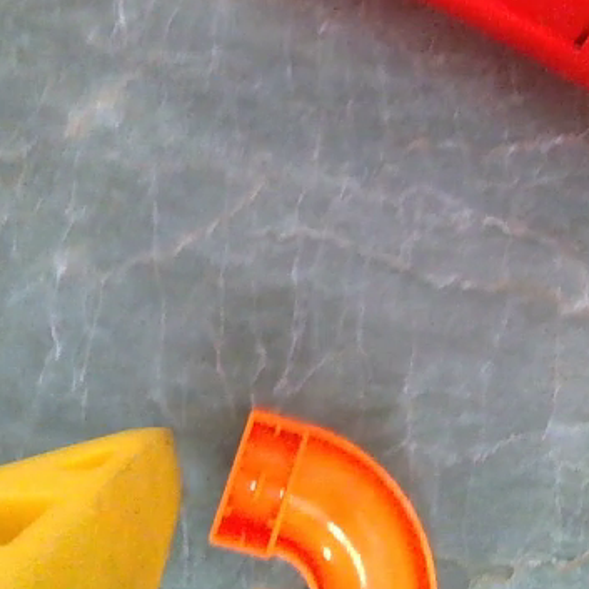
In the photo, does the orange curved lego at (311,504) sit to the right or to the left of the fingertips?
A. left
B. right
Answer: A.
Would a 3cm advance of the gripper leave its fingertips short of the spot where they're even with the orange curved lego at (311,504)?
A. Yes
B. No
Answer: A.
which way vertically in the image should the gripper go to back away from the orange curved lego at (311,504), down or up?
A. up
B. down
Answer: A.
